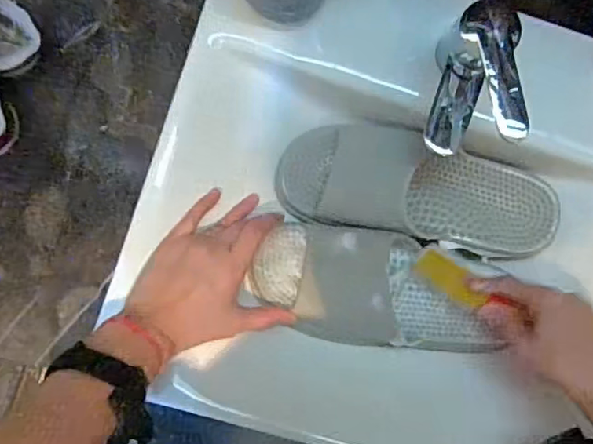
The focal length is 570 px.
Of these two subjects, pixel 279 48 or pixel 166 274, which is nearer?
pixel 166 274

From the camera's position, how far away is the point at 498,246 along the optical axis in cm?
52.6

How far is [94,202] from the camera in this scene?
2.080ft

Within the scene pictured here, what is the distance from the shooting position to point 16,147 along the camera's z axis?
631mm

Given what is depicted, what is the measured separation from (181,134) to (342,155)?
14.4cm

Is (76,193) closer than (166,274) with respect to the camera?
No

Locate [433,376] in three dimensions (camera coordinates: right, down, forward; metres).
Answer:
(0.137, 0.156, 0.557)

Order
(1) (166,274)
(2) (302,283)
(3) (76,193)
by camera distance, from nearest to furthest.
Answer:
1. (1) (166,274)
2. (2) (302,283)
3. (3) (76,193)

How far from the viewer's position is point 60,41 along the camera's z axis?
2.121 ft

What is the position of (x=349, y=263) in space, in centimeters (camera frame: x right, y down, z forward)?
(4.7, 3.6, 49.6)

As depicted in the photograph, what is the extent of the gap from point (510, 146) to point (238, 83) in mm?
263

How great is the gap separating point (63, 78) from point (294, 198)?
0.29 metres

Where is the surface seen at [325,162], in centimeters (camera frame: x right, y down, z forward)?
(2.9, -5.6, 54.3)

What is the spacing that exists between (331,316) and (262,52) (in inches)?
9.49

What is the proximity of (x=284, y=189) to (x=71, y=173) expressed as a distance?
236 mm

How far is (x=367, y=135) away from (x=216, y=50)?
150 mm

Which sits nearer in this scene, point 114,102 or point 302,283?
point 302,283

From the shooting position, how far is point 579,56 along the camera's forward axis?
505 millimetres

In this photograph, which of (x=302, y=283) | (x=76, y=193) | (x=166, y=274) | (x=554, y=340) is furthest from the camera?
(x=76, y=193)

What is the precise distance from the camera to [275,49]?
1.722 ft

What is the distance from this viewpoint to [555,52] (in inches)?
20.17

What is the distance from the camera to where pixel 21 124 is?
0.64 m

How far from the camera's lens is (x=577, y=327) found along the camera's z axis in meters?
0.41
